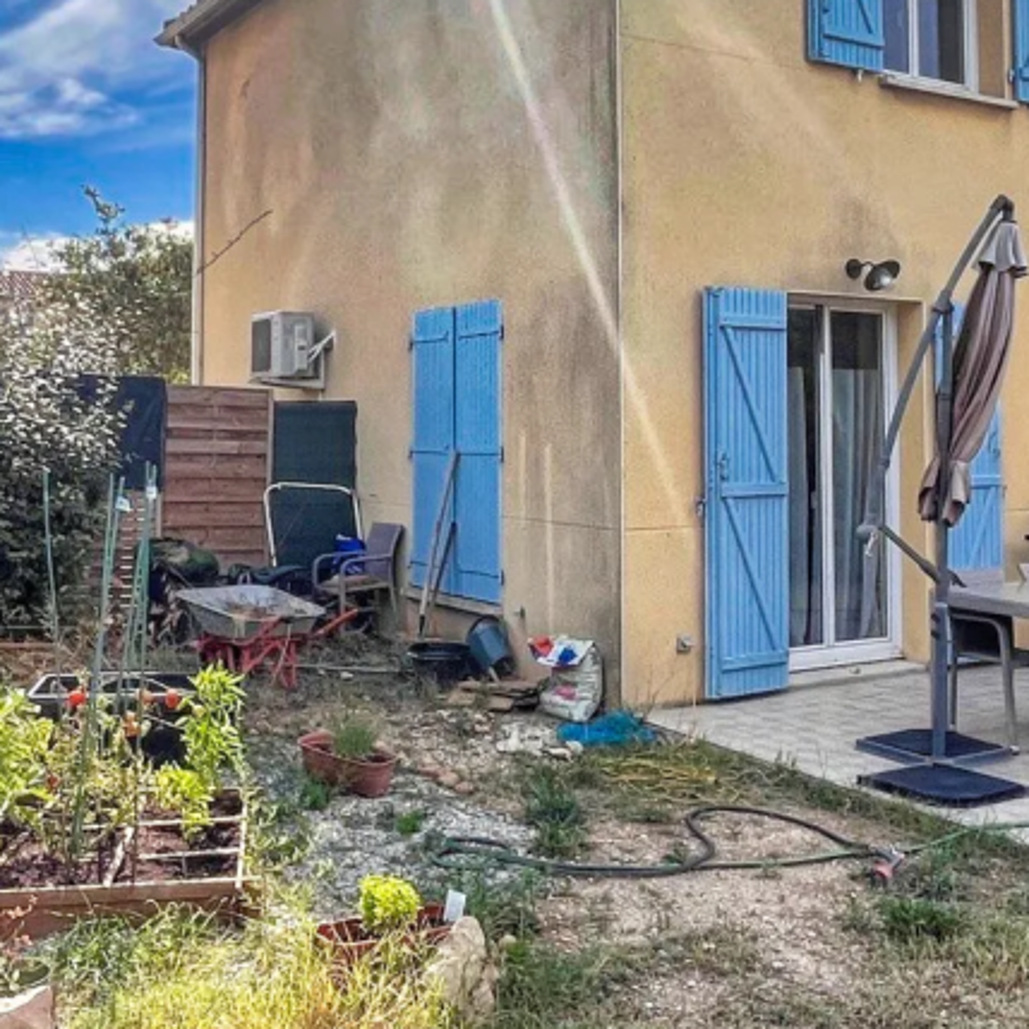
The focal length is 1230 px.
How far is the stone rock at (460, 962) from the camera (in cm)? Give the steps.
Endpoints: (448, 927), (489, 1018)
Real span ≈ 26.0 cm
Apparent span = √((489 - 448)² + (1018 - 927)²) = 100 px
Distance from the camera = focal length · real span / apparent span = 1230 · 26.0 / 100 = 319.8 cm
